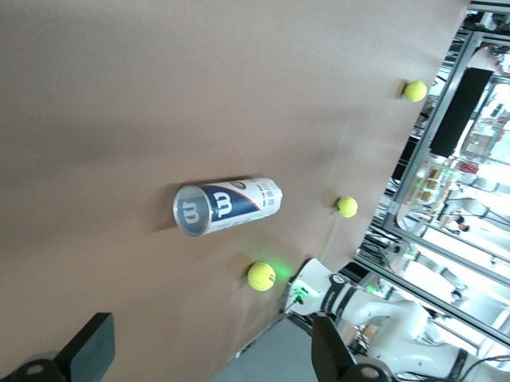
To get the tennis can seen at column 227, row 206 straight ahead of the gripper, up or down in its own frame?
Up
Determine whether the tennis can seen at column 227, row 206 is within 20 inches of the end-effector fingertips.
Yes
